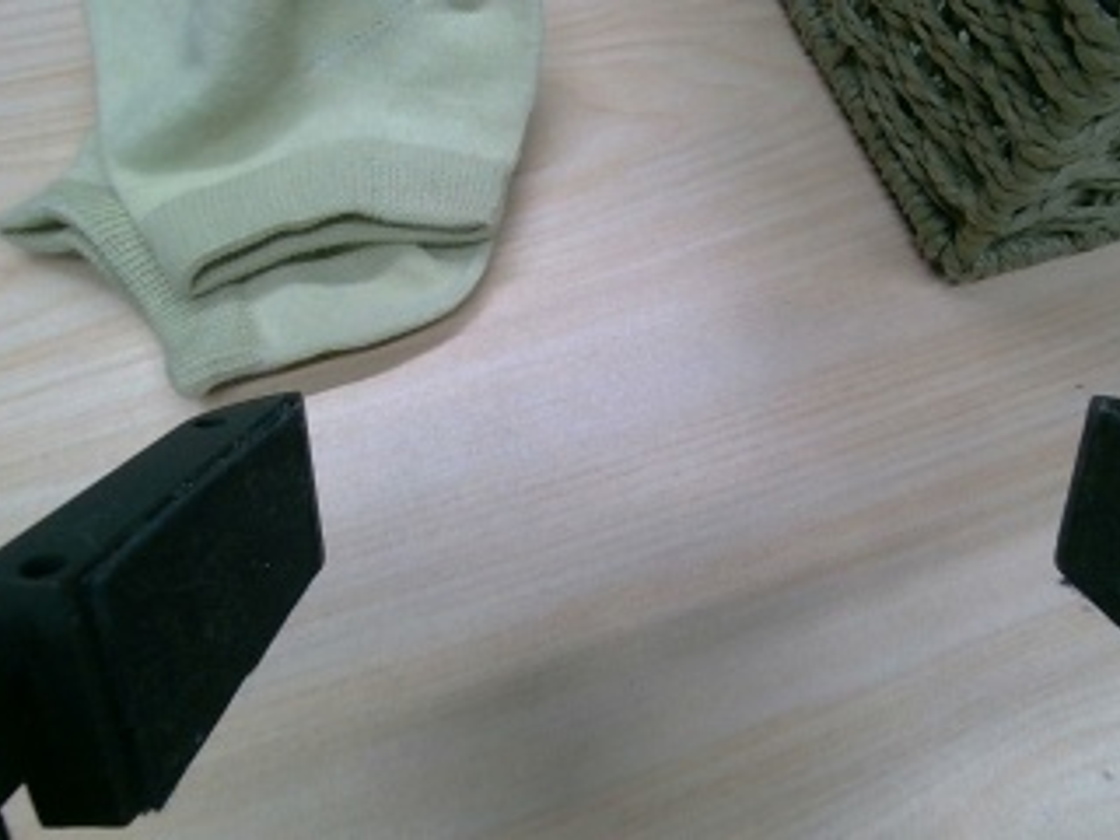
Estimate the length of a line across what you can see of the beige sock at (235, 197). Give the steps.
Actual span ≈ 9.1 cm
Edges: (36, 197), (502, 197)
Span in pixels = 502 − 36 = 466 px
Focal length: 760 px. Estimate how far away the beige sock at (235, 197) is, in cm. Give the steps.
Depth = focal length × actual span / span in pixels = 760 × 9.1 / 466 = 14.8 cm
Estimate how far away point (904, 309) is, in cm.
16.3
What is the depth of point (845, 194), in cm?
17.3
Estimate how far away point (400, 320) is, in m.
0.15
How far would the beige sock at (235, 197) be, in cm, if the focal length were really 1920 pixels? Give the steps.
Depth = focal length × actual span / span in pixels = 1920 × 9.1 / 466 = 37.5 cm
